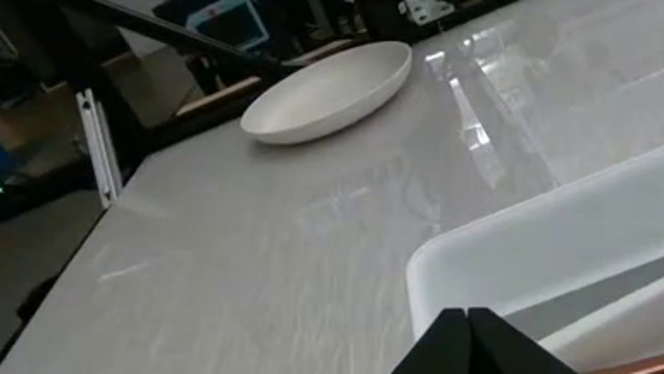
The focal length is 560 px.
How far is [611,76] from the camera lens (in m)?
0.41

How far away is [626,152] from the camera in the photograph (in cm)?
32.3

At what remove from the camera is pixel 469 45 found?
0.61m

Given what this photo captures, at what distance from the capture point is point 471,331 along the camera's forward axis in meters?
0.09

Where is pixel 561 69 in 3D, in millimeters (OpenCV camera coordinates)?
(195, -100, 458)

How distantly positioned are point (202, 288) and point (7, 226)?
490mm

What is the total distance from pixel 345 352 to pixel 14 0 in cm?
59.5

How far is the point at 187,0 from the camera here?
2725mm

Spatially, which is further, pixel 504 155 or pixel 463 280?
pixel 504 155

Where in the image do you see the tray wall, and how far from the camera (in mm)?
(637, 218), 238 mm

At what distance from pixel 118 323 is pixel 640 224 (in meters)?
0.36

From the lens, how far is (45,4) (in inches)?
26.96

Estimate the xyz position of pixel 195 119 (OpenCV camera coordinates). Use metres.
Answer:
(-0.174, -0.086, 0.771)

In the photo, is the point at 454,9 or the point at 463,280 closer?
the point at 463,280

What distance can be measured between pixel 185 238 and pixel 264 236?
3.82 inches

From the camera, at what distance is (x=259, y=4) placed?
2.73 m

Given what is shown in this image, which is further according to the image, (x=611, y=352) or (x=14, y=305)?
(x=14, y=305)

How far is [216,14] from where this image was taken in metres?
2.73
